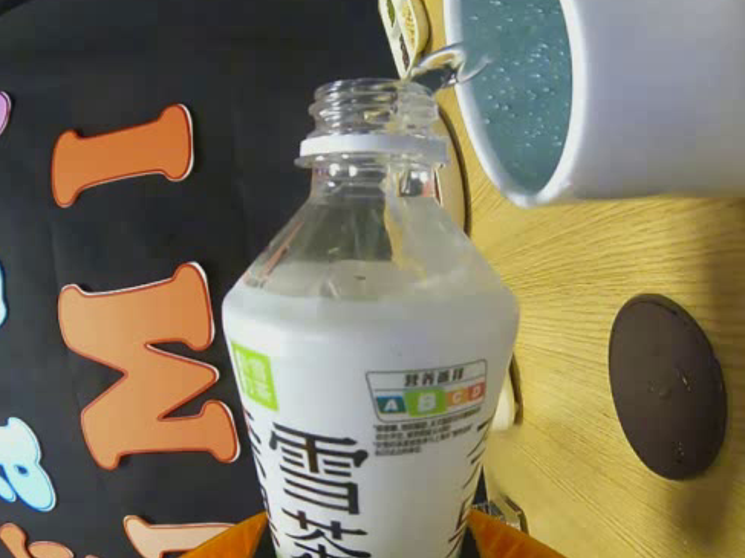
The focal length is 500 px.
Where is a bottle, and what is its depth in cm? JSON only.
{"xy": [369, 405], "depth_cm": 8.0}
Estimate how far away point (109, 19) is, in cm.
80.6
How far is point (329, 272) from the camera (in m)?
0.08
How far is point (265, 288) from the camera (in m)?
0.09
